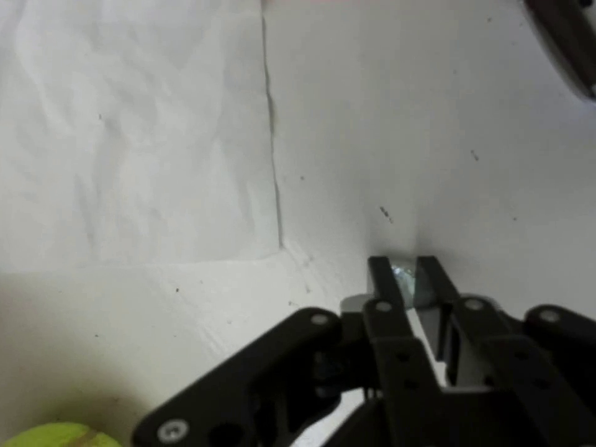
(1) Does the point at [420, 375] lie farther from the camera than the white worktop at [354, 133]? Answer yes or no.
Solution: No.
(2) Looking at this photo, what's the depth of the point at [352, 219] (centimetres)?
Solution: 17.2 cm.
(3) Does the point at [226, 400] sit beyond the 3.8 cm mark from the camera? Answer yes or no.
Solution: Yes.
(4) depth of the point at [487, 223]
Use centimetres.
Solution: 17.0 cm.
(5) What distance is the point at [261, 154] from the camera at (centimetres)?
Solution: 16.4 cm.
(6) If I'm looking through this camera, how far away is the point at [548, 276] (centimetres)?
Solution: 17.6 cm.
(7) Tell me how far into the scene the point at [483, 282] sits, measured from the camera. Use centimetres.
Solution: 17.8 cm.
